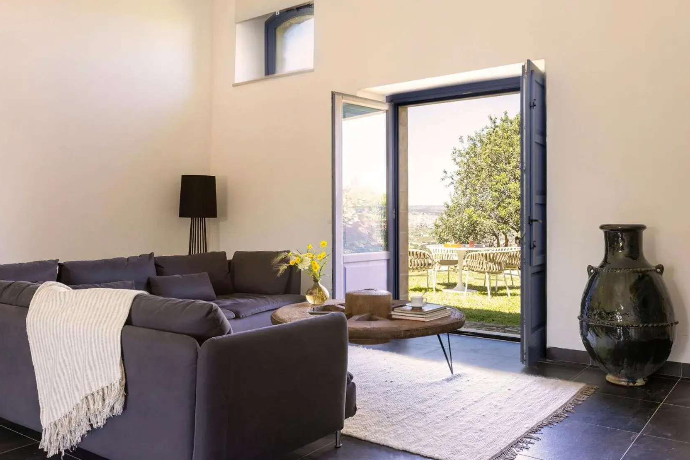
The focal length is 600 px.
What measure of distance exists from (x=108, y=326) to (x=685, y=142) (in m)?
3.97

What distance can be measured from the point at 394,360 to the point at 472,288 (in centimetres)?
528

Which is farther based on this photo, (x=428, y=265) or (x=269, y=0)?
(x=428, y=265)

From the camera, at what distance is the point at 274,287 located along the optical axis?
571 cm

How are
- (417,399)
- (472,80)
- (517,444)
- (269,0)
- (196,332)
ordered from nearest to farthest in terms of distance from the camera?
(196,332) < (517,444) < (417,399) < (472,80) < (269,0)

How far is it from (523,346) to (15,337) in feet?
11.3

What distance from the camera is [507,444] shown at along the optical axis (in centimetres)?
302

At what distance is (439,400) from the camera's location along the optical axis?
376 cm

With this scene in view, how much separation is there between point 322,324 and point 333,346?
130mm

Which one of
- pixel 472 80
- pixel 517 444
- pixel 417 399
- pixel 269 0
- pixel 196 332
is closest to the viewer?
pixel 196 332

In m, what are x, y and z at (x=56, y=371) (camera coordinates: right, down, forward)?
(-1.32, 0.64, 2.75)

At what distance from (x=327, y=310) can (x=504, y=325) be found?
11.6 ft

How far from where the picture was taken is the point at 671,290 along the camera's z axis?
427cm

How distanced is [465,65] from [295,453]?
3.71 m

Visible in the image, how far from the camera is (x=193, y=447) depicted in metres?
2.33

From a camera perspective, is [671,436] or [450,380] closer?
[671,436]

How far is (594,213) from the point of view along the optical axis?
15.2 feet

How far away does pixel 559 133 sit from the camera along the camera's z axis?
4797 millimetres

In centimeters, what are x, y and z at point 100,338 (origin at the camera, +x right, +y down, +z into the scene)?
(-106, 47, 261)

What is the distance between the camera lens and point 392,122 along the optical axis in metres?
6.41

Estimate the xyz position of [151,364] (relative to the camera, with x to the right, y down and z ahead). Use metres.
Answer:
(-0.79, 0.55, 2.45)

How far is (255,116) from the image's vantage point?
697cm
